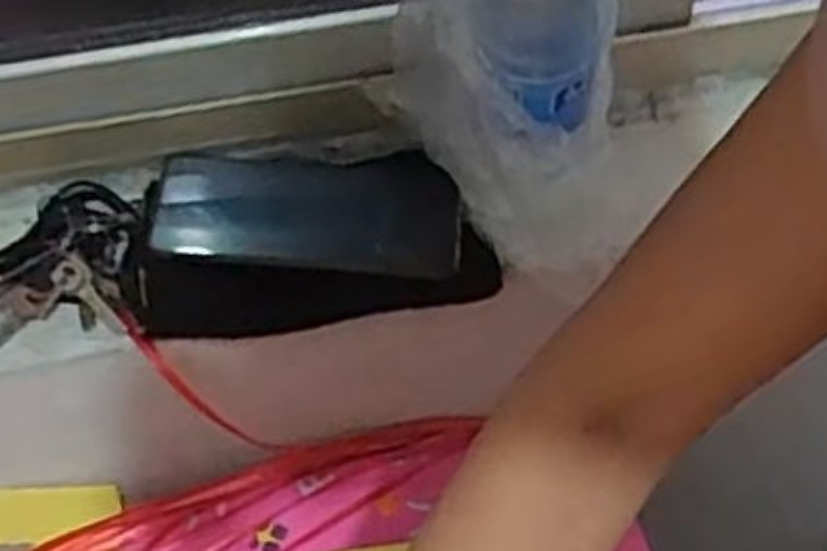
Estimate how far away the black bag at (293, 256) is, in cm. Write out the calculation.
Opposite edges: (130, 253), (491, 246)
Real size ≈ 20.4 cm
Size in pixels = √((491 - 130)² + (253 - 246)²) = 361 px
Focal length ≈ 1190 px
Depth = focal length · real size / size in pixels = 1190 · 20.4 / 361 = 67.2 cm
